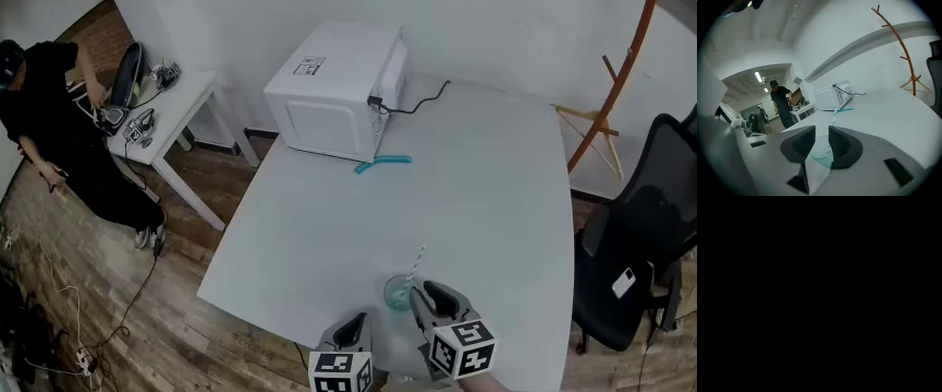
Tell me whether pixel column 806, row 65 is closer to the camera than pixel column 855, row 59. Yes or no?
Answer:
No.
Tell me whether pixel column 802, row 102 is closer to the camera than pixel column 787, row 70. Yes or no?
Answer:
Yes.
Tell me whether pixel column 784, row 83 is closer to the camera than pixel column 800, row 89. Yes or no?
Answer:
No.
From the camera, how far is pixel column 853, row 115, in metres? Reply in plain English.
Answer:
It's 0.36 m away.
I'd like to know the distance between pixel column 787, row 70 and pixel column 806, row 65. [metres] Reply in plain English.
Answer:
About 1.90 m apart.
